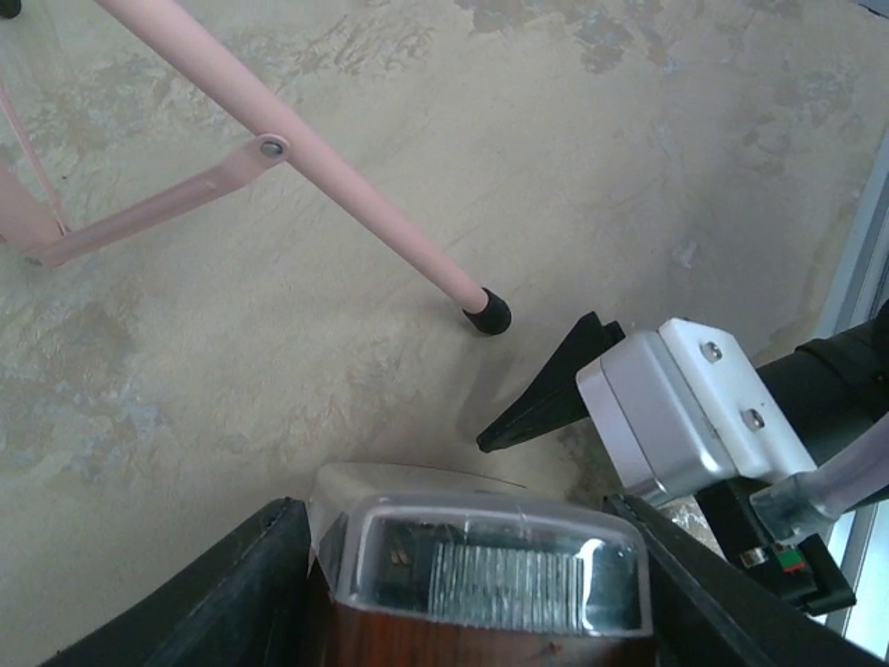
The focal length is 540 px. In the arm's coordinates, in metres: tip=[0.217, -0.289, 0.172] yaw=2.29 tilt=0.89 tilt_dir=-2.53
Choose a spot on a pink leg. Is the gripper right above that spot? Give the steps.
Pink leg: pixel (161, 24)
Going straight down, the gripper lands at: (453, 527)
Offset right in the picture ~ -0.071 m
Offset up in the picture ~ 0.116 m
Picture right, in the arm's axes = (cos(yaw), sin(yaw)) = (cos(2.29), sin(2.29)) = (-0.659, 0.752)
Picture up, in the arm's axes = (-sin(yaw), cos(yaw)) = (-0.752, -0.659)
Move = offset right * picture right + offset up * picture up = -0.071 * (-0.659, 0.752) + 0.116 * (-0.752, -0.659) = (-0.040, -0.130) m
New position = tip + move = (0.217, -0.289) + (-0.040, -0.130) = (0.177, -0.419) m
Distance to move = sqrt((-0.040)**2 + (-0.130)**2) = 0.136 m
Lined up (within 0.02 m)? 0.136 >= 0.02, so no
